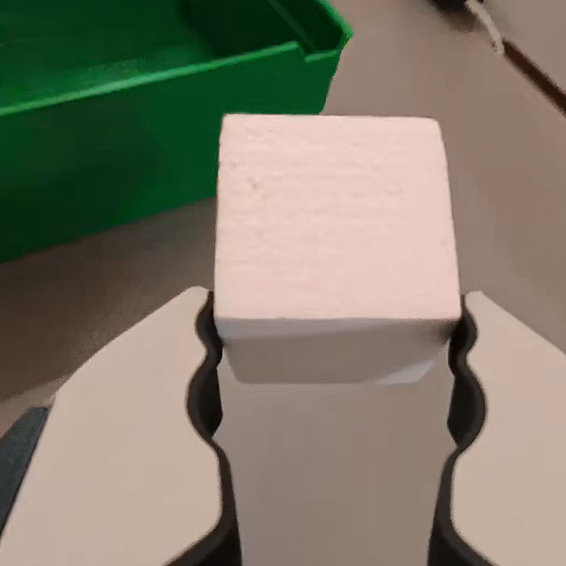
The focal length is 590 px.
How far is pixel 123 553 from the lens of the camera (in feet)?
0.228

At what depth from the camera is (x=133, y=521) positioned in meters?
0.074

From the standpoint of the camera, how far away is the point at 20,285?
1.093ft

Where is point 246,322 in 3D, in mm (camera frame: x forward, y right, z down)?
(117, -6, 8)

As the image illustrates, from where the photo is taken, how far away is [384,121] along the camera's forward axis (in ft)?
0.443

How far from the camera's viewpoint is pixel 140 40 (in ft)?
1.545

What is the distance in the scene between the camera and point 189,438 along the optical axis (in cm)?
8.7

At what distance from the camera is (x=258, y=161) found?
0.131m

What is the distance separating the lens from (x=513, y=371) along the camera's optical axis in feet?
0.322

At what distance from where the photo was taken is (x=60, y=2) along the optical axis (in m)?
0.447
